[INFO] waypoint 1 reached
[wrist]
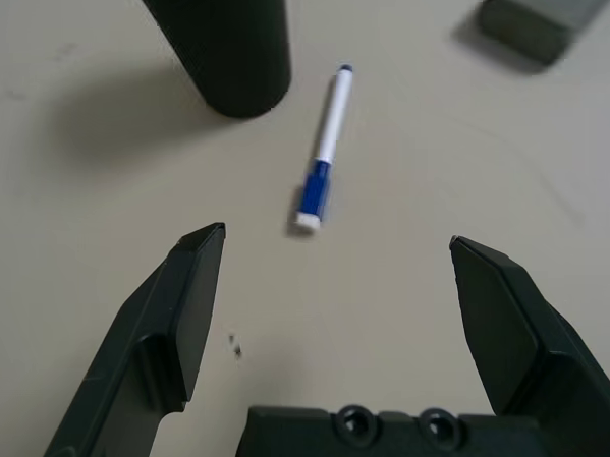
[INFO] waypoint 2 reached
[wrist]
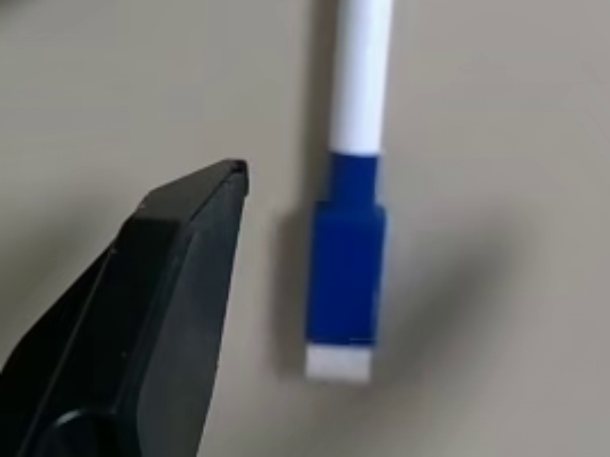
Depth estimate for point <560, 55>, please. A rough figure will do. 154 millimeters
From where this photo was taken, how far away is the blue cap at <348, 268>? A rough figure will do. 157 millimeters
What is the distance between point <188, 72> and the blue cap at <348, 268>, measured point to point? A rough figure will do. 44 millimeters
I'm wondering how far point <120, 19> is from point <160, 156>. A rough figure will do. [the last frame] 24 millimeters
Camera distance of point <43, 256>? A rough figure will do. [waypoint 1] 232 millimeters
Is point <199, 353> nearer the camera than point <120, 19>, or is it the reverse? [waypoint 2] point <199, 353>
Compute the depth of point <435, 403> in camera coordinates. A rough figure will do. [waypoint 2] 172 millimeters
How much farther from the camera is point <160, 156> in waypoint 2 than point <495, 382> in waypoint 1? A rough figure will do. 69 millimeters
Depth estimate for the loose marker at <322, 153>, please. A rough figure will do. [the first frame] 231 millimeters
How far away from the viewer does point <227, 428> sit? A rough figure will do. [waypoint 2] 175 millimeters
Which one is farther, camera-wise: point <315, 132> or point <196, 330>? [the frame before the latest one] point <315, 132>
